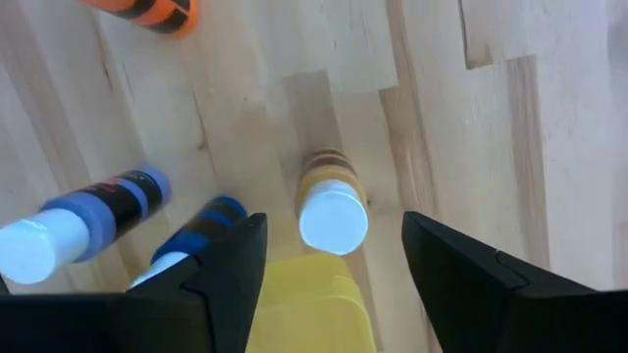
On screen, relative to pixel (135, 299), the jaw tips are higher.
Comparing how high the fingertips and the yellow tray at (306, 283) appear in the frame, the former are higher.
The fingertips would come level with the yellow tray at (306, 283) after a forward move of 6 centimetres.
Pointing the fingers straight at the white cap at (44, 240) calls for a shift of 12 centimetres left and 2 centimetres down.
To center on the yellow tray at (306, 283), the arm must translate left.
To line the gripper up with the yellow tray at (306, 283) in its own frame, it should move 1 centimetre left and 7 centimetres down.
